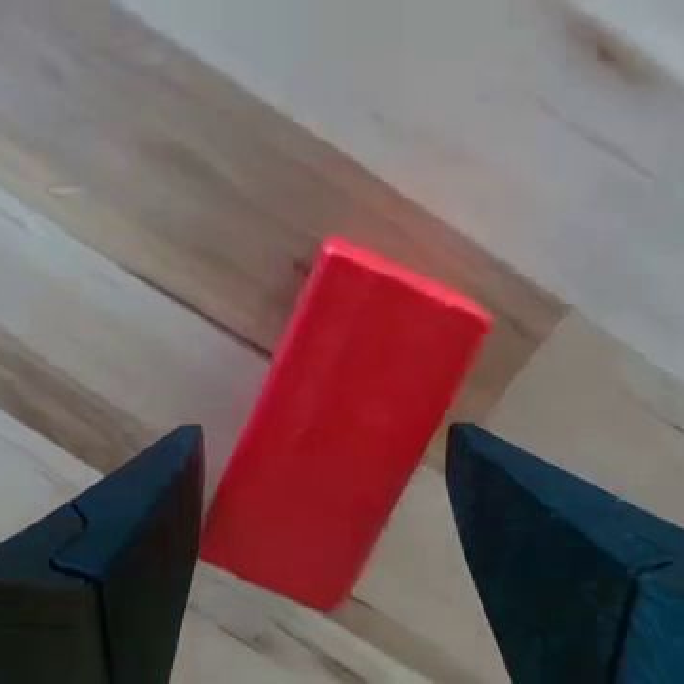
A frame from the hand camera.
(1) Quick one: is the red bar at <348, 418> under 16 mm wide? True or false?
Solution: False
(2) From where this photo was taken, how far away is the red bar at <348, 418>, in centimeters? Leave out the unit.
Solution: 10.2
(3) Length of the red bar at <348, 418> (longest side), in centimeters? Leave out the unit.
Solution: 6.1
